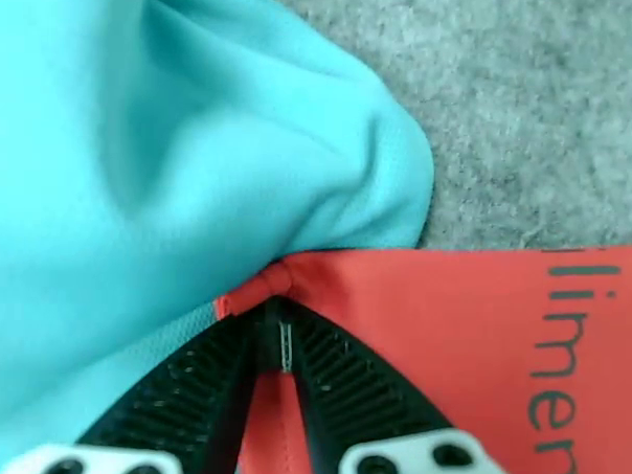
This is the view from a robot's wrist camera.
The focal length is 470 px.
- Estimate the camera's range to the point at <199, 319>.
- 0.12m.
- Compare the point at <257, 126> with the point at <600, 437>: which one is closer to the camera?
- The point at <257, 126>.
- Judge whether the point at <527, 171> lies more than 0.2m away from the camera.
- No.
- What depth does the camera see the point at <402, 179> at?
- 0.12m.
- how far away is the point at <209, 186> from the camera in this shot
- 0.10m.
